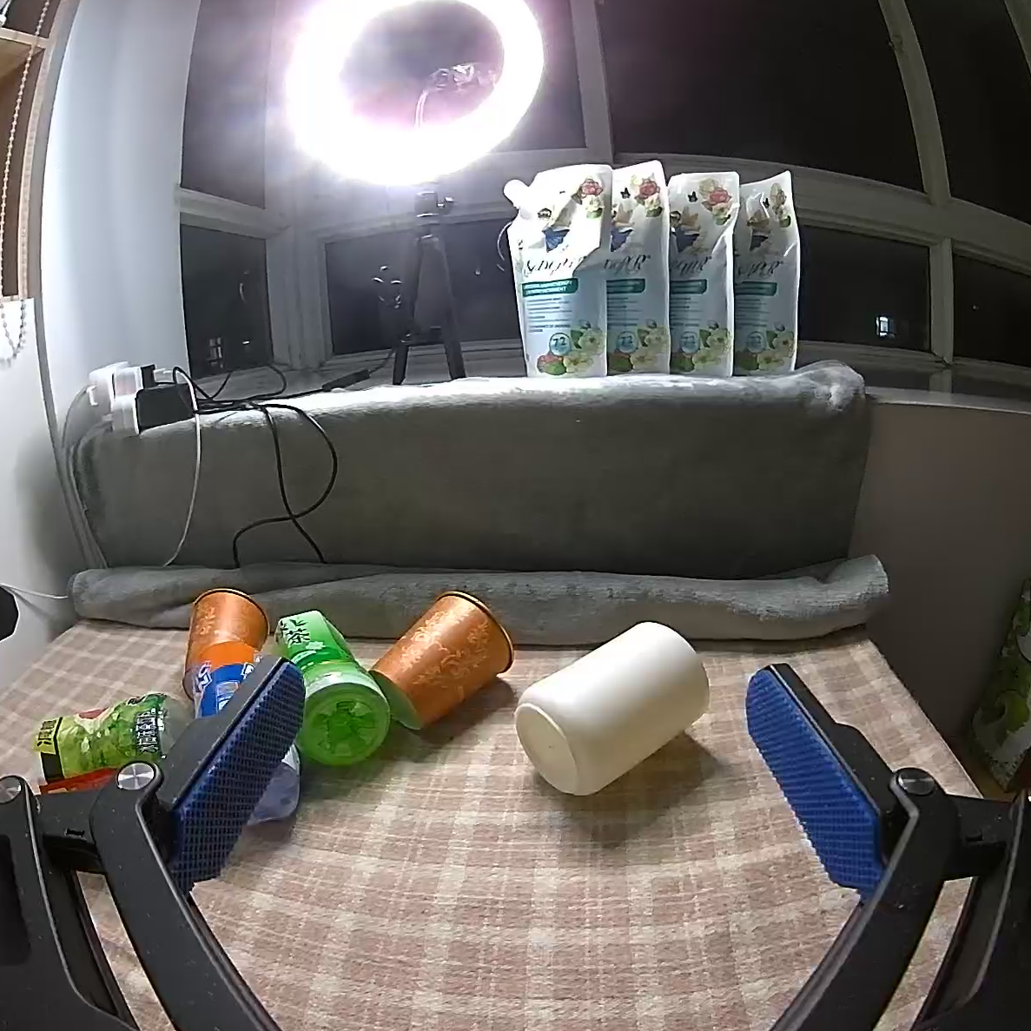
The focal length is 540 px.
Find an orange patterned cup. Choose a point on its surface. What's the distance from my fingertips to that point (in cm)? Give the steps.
Where the fingertips would meet: at (525, 661), depth ≈ 12.9 cm
Orange patterned cup: at (458, 647), depth ≈ 34.1 cm
Ahead = object depth - fingertip depth = 34.1 - 12.9 = 21.2 cm
Right of the fingertips ≈ -4.2 cm
Down from the fingertips ≈ 5.1 cm
Straight-line distance = sqrt(ahead^2 + right^2 + down^2) = sqrt(21.2^2 + (-4.2)^2 + 5.1^2) = 22.2 cm
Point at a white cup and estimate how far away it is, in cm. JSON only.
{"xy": [603, 714], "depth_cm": 25.8}
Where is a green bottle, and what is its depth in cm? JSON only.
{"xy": [346, 710], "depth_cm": 29.6}
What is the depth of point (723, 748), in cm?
29.9
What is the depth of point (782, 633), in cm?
37.8
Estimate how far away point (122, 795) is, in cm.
5.6
